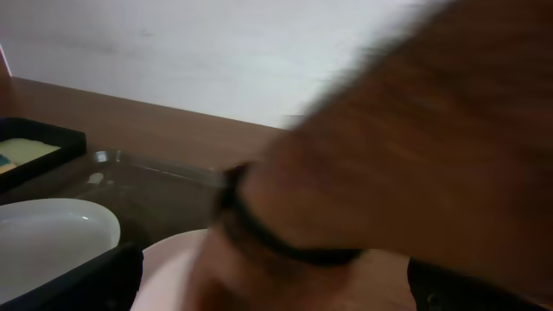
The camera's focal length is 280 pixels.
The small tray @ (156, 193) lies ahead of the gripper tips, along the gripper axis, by 272 millimeters.
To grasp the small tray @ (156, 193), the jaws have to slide left.
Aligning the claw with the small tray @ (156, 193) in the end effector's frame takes 171 millimeters left and 148 millimeters down.
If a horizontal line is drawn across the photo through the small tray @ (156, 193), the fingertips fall below it.
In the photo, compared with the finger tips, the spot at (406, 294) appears lower.
